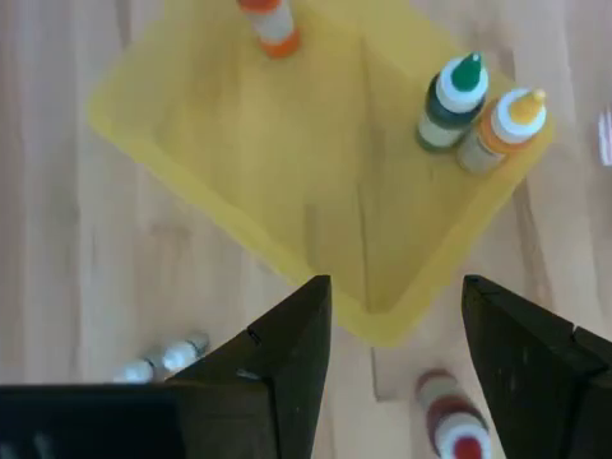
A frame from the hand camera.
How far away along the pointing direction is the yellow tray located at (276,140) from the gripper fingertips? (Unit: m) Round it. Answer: Still 0.23 metres.
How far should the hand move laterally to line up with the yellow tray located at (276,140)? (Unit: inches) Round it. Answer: 3 inches to the left to line up with the yellow tray located at (276,140).
